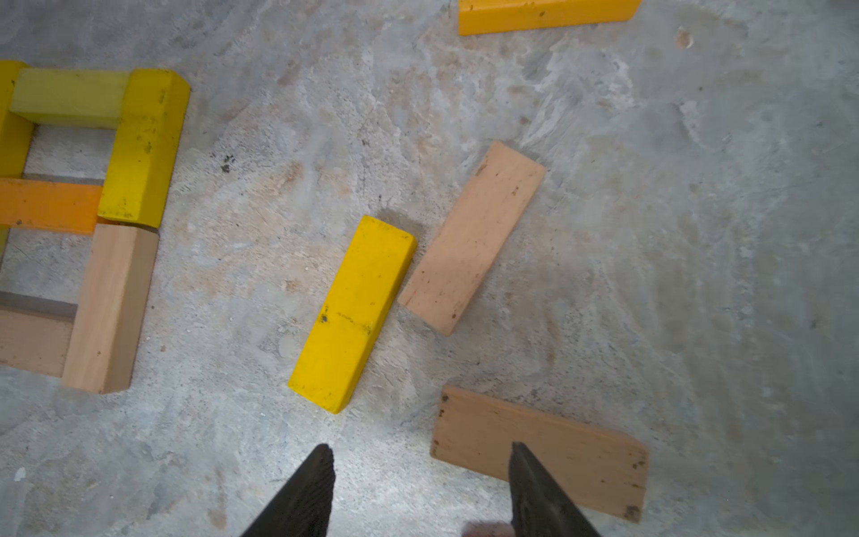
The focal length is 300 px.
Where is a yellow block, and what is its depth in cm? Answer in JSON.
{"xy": [377, 260], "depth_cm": 15.2}
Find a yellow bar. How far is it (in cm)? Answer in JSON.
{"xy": [58, 95], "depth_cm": 19.7}
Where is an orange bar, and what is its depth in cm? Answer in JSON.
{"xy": [67, 200], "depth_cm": 18.7}
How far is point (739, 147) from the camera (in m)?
0.150
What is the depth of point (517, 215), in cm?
14.6
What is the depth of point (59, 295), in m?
0.199
